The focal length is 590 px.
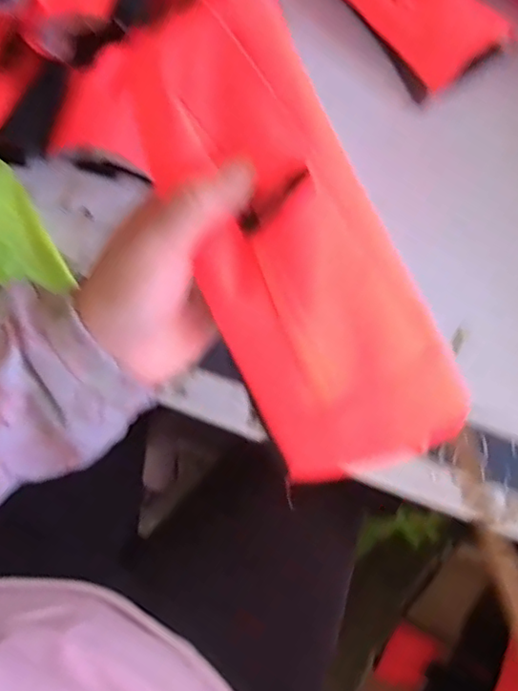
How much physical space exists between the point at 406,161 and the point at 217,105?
0.307m

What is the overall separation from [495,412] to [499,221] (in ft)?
0.557

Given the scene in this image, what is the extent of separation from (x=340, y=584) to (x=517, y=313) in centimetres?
26.5

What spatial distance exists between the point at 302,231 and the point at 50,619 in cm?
28.4

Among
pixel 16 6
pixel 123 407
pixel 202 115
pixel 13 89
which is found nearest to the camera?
pixel 202 115

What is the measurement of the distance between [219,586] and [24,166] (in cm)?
38.4

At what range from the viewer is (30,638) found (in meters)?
0.332

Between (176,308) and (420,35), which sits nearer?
(176,308)

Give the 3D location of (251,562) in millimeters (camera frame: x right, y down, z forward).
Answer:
(-6, 175, 467)

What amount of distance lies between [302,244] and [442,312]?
0.257 meters

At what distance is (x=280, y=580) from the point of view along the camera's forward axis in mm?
462

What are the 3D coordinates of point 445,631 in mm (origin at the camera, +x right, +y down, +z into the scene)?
(332, 510, 1014)

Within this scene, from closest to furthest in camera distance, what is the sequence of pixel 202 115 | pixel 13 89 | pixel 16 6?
1. pixel 202 115
2. pixel 16 6
3. pixel 13 89

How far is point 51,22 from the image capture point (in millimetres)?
441

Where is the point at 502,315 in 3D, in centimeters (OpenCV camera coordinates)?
(20.1, -2.4, 48.6)

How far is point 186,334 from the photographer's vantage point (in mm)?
295

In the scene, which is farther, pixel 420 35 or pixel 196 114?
pixel 420 35

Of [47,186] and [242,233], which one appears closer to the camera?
[242,233]

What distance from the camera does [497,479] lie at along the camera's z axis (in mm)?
439

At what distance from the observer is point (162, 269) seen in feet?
0.920

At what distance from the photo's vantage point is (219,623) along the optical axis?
1.478 ft

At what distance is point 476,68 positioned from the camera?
53.8cm

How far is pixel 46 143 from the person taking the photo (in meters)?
0.505
